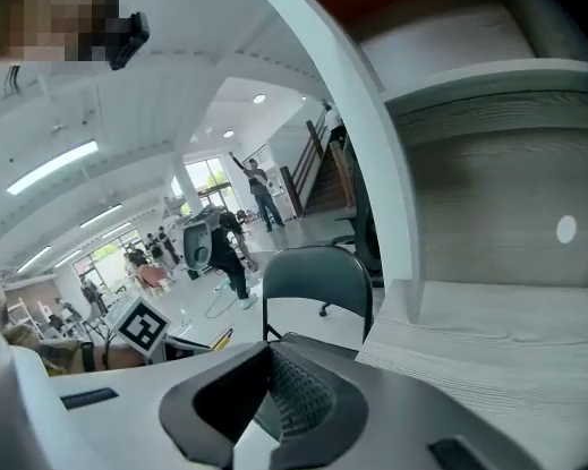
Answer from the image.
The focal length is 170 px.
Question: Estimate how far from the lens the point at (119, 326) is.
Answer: ~0.132 m

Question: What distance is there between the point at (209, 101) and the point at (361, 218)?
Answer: ~2.533 m

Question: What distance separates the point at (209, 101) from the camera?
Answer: ~1.912 m

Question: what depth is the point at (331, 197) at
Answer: ~3.965 m

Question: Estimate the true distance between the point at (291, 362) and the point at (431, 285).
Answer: ~0.387 m

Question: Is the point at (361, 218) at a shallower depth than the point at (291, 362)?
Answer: no

